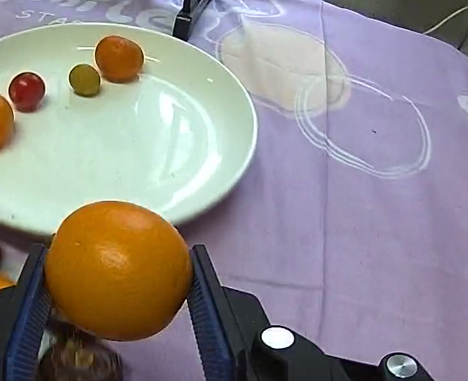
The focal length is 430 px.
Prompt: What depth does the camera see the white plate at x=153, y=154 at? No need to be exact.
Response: about 0.31 meters

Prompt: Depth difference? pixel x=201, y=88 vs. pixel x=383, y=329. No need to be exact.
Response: about 0.11 meters

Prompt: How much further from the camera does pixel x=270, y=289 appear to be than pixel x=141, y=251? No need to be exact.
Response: about 0.16 meters

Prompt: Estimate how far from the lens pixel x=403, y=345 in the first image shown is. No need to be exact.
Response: about 0.25 meters

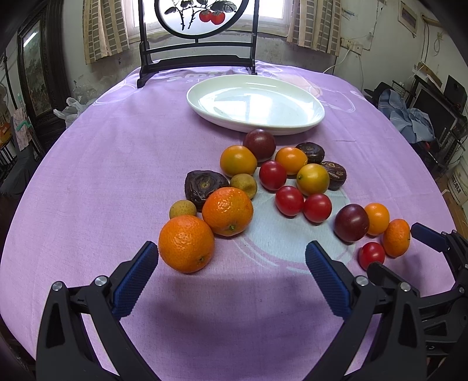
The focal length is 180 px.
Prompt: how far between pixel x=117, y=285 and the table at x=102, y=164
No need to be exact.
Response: about 0.22 meters

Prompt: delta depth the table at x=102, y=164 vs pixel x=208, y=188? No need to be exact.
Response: about 0.04 meters

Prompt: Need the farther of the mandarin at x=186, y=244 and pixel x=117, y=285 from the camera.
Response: the mandarin at x=186, y=244

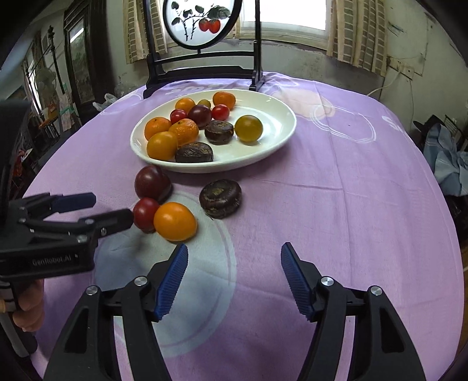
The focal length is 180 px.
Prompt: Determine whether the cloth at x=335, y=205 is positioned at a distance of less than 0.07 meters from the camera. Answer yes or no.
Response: no

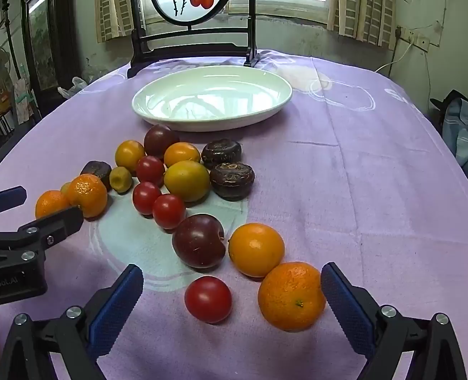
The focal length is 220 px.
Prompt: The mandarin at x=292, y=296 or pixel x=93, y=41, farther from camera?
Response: pixel x=93, y=41

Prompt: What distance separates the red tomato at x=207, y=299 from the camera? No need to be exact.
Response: about 0.12 meters

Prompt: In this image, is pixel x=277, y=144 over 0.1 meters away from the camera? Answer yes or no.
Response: yes

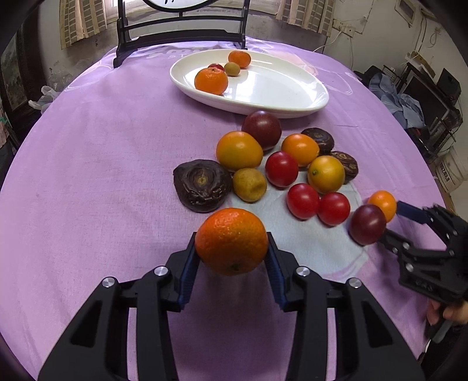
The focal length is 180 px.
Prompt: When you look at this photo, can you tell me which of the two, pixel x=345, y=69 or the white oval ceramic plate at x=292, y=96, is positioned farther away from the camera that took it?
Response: pixel x=345, y=69

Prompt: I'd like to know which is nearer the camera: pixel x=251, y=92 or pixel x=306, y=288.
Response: pixel x=306, y=288

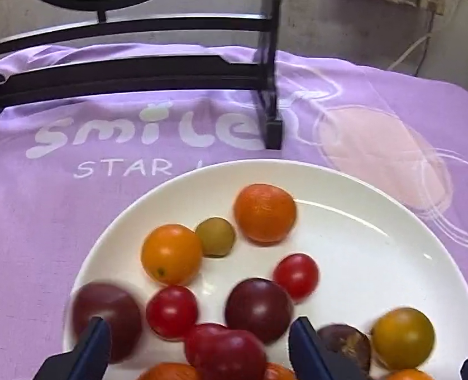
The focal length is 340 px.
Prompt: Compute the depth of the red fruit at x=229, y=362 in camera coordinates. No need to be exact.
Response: about 0.12 meters

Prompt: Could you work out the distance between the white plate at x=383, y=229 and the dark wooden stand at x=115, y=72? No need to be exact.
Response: about 0.30 meters

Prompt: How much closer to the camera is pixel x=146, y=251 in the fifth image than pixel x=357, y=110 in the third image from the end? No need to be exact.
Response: 0.21 meters

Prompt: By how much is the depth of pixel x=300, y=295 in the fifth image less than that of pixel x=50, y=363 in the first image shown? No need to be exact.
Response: 0.12 meters

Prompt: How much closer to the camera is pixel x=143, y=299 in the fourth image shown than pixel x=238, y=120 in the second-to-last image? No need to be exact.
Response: 0.07 meters

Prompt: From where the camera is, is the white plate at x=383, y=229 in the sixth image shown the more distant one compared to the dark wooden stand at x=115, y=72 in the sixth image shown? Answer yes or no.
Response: no

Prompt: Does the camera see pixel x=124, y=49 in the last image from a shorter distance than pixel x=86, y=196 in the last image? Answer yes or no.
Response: no

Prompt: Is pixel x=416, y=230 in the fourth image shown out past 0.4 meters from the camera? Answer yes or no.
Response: no

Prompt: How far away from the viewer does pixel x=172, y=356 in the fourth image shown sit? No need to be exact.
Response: about 0.11 meters

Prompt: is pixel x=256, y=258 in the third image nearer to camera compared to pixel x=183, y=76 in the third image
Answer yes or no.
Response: yes

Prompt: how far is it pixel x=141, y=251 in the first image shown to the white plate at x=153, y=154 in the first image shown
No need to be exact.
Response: about 0.22 meters

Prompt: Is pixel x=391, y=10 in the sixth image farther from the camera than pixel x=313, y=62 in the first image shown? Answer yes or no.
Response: yes

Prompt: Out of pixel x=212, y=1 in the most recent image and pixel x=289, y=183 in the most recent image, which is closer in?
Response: pixel x=289, y=183 in the most recent image

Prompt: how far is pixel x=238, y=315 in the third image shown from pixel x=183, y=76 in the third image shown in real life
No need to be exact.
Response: about 0.60 meters

